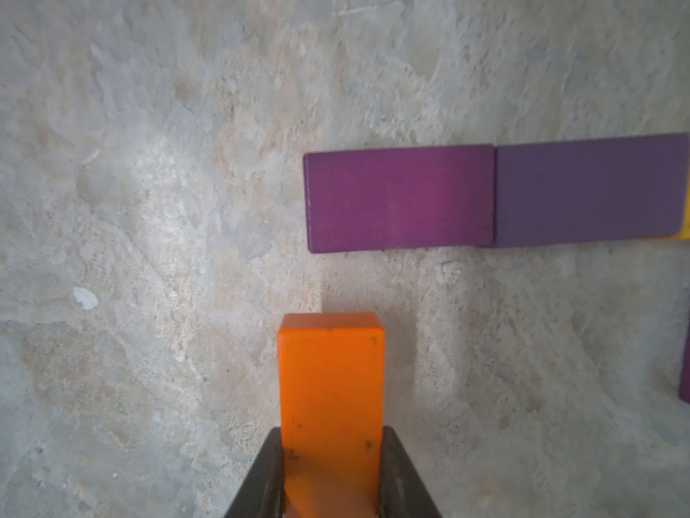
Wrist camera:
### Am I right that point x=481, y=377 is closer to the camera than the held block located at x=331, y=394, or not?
No.

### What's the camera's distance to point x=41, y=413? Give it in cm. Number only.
10.7

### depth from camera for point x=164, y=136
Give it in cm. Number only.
10.5

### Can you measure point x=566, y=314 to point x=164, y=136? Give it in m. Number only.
0.169

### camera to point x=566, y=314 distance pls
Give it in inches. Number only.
4.8

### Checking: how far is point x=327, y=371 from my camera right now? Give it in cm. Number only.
7.8

